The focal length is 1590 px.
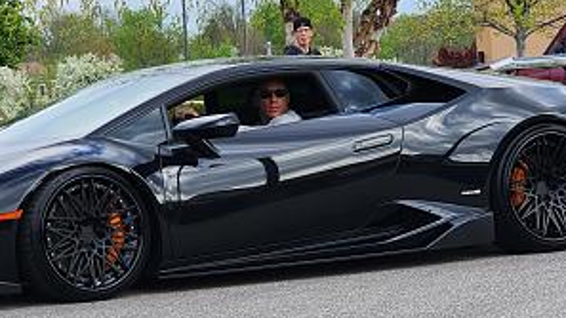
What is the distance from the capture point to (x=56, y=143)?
825cm

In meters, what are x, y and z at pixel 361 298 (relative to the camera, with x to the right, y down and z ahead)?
(0.38, 0.67, 7.69)

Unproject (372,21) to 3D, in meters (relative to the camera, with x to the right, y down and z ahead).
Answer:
(1.52, -2.33, 27.03)

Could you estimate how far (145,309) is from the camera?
25.4 ft

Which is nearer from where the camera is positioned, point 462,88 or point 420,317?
point 420,317

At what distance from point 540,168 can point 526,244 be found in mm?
469

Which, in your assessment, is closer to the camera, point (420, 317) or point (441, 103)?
point (420, 317)

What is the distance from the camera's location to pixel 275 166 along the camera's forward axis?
8536 millimetres

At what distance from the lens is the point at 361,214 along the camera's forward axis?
28.6ft

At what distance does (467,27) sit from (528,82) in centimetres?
5426

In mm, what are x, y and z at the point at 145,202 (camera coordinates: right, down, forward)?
(-706, 225, 8255)

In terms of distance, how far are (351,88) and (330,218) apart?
839 millimetres

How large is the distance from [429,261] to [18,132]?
2436 mm

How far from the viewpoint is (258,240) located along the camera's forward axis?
8.48m

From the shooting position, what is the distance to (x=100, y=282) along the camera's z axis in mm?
8108

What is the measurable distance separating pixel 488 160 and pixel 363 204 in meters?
0.84

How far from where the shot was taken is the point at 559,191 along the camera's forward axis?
9305 mm

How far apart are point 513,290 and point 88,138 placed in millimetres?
2339

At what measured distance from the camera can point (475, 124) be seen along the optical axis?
908 cm

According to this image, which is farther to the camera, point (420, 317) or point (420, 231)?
point (420, 231)

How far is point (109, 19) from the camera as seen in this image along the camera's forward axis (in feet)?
88.3
